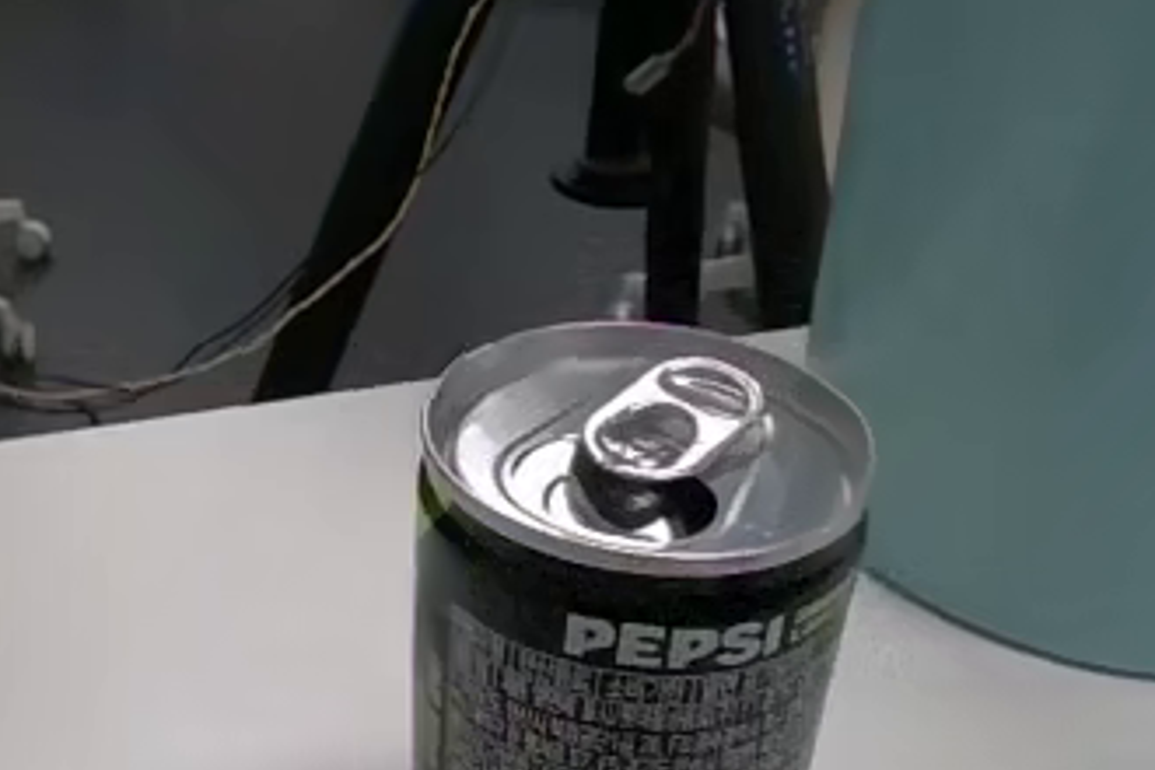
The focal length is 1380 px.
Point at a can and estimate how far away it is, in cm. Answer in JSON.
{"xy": [628, 610], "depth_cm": 14.1}
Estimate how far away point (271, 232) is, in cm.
254.2
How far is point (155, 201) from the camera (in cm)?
263.1
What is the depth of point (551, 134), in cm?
305.7
